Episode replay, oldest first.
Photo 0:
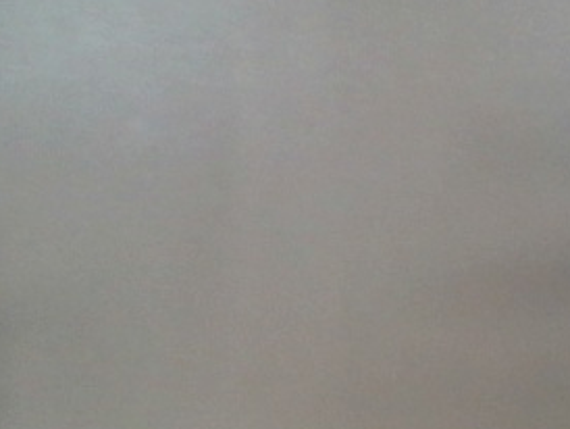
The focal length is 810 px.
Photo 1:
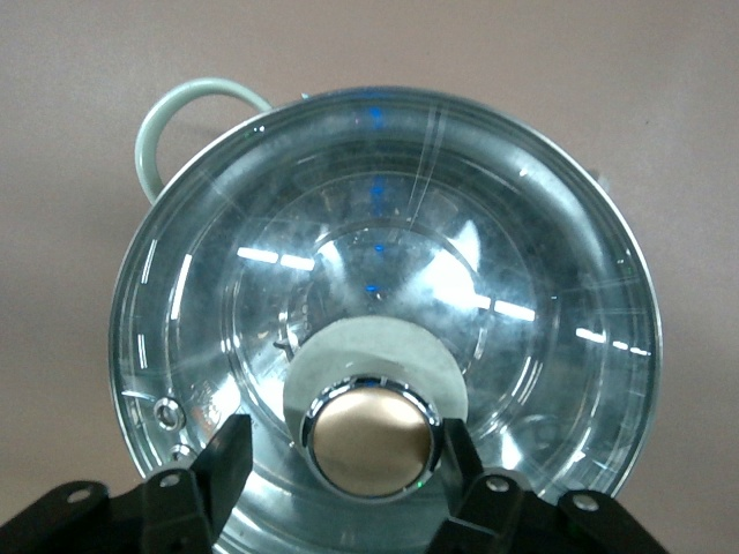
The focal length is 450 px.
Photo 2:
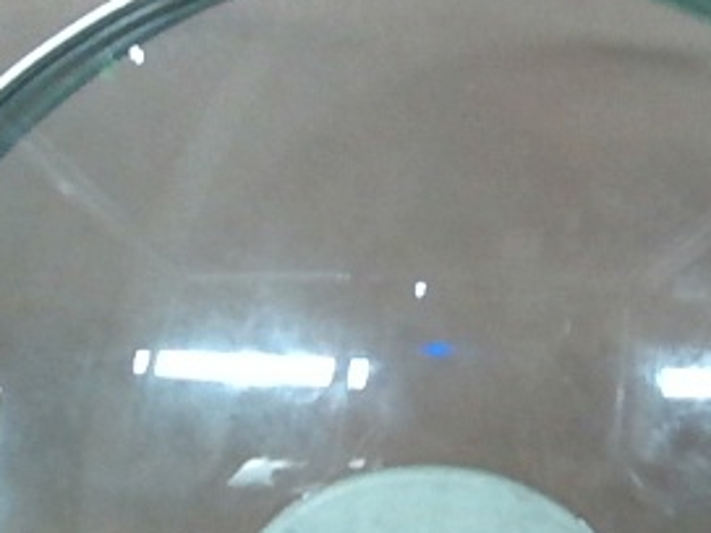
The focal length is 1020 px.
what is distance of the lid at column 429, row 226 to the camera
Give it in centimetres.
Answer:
About 26.9cm.
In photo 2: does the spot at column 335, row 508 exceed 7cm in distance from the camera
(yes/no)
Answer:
Yes.
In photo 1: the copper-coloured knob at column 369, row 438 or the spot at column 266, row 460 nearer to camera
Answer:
The copper-coloured knob at column 369, row 438.
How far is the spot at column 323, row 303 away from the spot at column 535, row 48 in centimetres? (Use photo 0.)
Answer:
About 23.7cm.
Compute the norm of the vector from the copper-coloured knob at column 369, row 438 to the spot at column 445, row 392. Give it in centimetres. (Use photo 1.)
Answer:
About 3.7cm.
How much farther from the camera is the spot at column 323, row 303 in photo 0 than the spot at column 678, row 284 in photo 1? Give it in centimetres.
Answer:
27.9cm.
